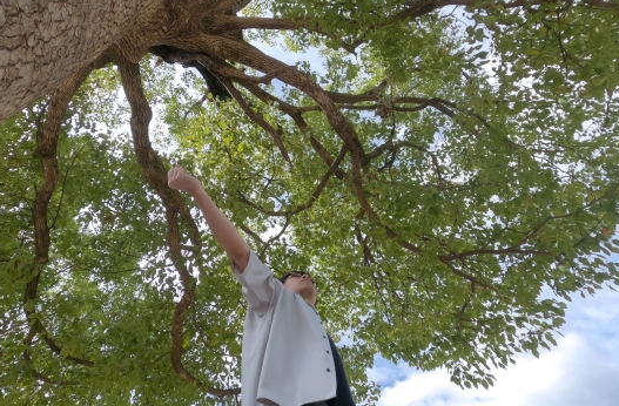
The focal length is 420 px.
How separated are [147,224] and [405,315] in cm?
394

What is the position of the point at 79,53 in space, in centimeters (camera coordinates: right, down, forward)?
(-131, -85, 238)

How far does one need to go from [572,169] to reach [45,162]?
6294mm

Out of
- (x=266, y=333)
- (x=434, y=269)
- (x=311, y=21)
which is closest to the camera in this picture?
(x=266, y=333)

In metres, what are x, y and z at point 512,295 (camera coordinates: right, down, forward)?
(2.48, 1.13, 5.26)

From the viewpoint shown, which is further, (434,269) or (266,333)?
(434,269)

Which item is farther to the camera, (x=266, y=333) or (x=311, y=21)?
(x=311, y=21)

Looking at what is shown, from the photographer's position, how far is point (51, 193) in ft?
16.6

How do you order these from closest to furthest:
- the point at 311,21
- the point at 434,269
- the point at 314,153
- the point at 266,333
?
the point at 266,333
the point at 311,21
the point at 434,269
the point at 314,153

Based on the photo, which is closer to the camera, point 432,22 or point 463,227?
point 432,22

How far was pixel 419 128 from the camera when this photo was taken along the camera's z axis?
661cm

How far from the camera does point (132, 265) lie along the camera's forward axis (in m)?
6.68

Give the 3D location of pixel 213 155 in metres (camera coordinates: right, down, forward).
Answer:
(-1.58, -0.78, 6.87)

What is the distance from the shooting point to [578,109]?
14.3 feet

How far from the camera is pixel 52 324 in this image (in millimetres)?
5512

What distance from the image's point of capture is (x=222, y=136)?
6.79 meters

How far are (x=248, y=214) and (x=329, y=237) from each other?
169cm

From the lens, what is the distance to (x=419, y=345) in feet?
20.5

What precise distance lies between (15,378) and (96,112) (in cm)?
519

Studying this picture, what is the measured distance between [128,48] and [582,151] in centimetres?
505

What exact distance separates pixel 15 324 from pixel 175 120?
5.56 m

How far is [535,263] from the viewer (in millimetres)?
5100

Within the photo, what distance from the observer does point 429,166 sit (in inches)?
270
